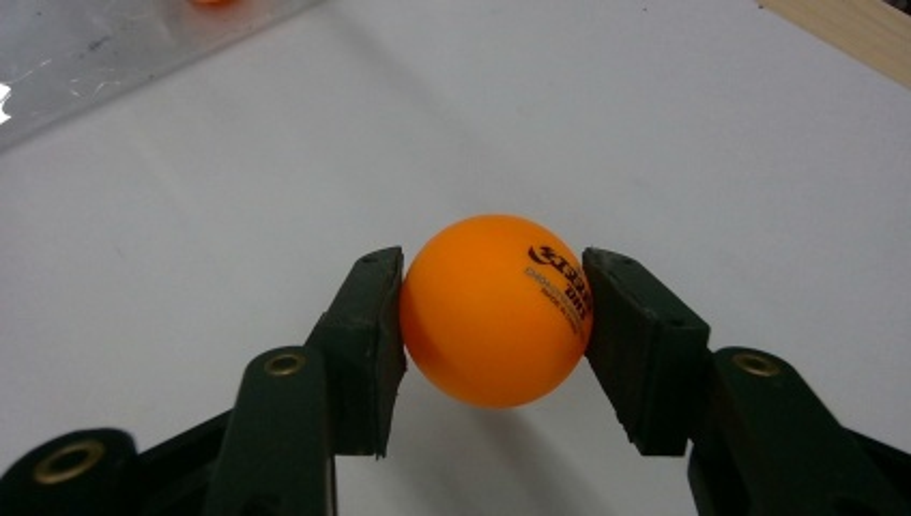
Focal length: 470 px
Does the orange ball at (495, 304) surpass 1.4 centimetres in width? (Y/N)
Y.

